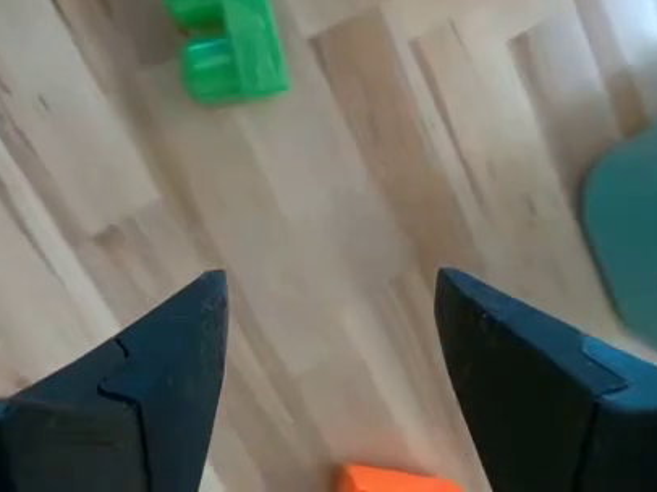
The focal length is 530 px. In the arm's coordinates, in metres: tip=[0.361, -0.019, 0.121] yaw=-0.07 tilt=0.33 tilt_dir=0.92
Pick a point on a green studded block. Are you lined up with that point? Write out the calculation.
Green studded block: at (225, 12)
Where the gripper would land: (257, 218)
Offset right in the image ≈ -0.016 m
Offset up in the image ≈ 0.082 m
Image right, in the arm's axes = (cos(yaw), sin(yaw)) = (cos(-0.07), sin(-0.07)) = (0.998, -0.070)
Image up, in the arm's axes = (-sin(yaw), cos(yaw)) = (0.070, 0.998)
Move = offset right × image right + offset up × image up = -0.016 × (0.998, -0.070) + 0.082 × (0.070, 0.998) = (-0.010, 0.083) m
New position = tip + move = (0.361, -0.019) + (-0.010, 0.083) = (0.351, 0.064) m
Length of the move = √((-0.010)² + 0.083²) = 0.084 m
Lined up (within 0.02 m)? 0.084 ≥ 0.02, so no
